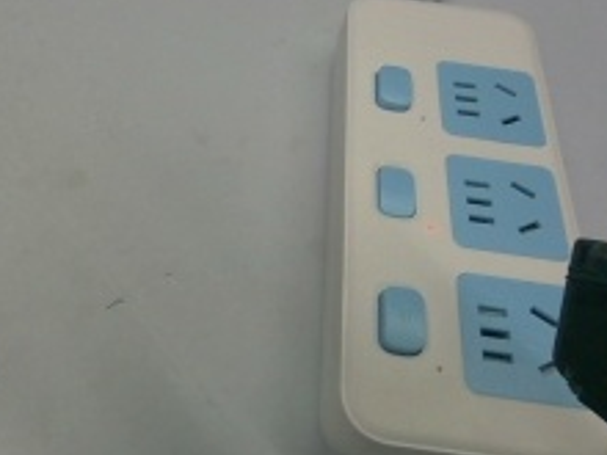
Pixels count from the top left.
> How far do you reckon the spot at (233, 263) is from the white power strip at (448, 235) (mm)?
about 67 millimetres
> Give the depth of the spot at (233, 263) relative to the camera. I need it in mm.
about 196 millimetres
> The spot at (373, 235) or the spot at (81, 144): which one is nearer the camera?
the spot at (373, 235)
> I need the actual distance from the spot at (373, 235) to the spot at (158, 370), not the on-screen one. I need it in mm.
about 74 millimetres
> the spot at (37, 346) or the spot at (409, 122) nearer to camera
the spot at (37, 346)
> What is the depth value of the spot at (158, 370) (mm)?
about 173 millimetres
> please estimate depth for the white power strip at (448, 235)
I need it in mm.
about 181 millimetres
